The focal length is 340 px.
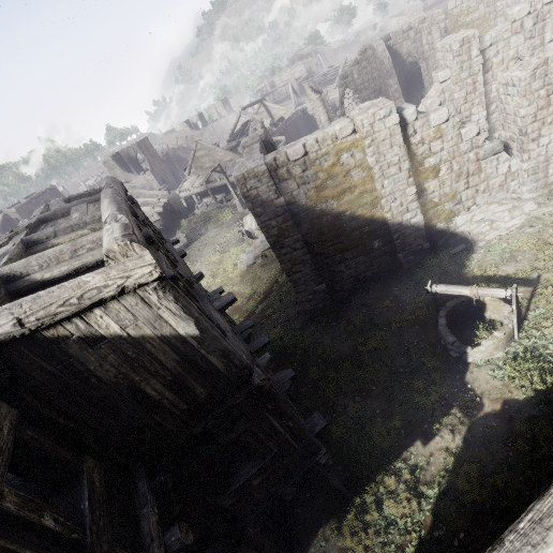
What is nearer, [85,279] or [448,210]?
[85,279]

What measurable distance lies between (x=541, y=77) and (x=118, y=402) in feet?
49.3

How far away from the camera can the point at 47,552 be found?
3.25 metres

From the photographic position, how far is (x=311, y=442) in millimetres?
6946

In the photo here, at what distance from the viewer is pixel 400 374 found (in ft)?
35.4

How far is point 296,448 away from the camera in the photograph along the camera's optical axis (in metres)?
6.85

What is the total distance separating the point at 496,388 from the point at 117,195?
10.5 meters

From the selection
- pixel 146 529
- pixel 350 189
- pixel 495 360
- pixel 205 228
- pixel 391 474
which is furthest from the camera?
pixel 205 228

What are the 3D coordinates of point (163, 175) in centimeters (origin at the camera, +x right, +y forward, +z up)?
(-1825, 5842, 1647)

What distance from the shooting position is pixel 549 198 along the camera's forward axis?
40.2ft

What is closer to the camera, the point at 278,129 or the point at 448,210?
the point at 448,210

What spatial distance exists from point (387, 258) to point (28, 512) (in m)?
13.8

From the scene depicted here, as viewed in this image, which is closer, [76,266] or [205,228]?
[76,266]

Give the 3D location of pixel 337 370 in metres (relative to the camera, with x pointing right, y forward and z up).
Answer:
(2.36, 12.92, -3.62)

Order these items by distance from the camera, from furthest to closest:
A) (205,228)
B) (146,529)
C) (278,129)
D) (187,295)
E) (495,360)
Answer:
(278,129) > (205,228) > (495,360) > (187,295) > (146,529)

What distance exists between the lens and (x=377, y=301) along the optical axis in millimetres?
14475

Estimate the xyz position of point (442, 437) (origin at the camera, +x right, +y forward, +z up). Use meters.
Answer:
(4.18, 8.17, -4.06)

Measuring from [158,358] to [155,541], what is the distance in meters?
2.26

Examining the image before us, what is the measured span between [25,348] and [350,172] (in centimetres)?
1123

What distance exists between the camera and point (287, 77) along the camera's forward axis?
2531 inches

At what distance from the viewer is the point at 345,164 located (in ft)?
41.1

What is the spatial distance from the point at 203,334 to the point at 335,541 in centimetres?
624

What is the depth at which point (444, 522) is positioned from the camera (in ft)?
21.8
